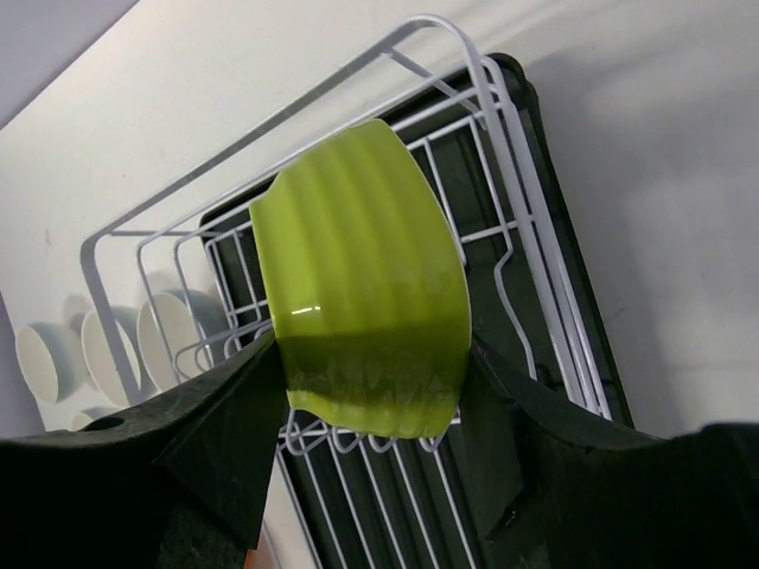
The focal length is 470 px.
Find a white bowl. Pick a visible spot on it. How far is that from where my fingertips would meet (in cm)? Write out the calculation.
Where the fingertips would meet: pixel (372, 340), depth ≈ 14.9 cm
White bowl: pixel (49, 350), depth ≈ 60.4 cm
Forward = object depth − fingertip depth = 60.4 − 14.9 = 45.5 cm
Right of the fingertips ≈ -43.9 cm
Down from the fingertips ≈ 7.1 cm
Straight-line distance = √(forward² + right² + down²) = √(45.5² + (-43.9)² + 7.1²) = 63.6 cm
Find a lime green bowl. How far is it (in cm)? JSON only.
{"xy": [364, 281], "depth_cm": 12.2}
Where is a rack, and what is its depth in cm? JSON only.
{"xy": [489, 97], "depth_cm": 15.5}
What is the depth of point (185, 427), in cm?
7.6
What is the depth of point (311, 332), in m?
0.123
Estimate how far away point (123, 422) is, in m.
0.076
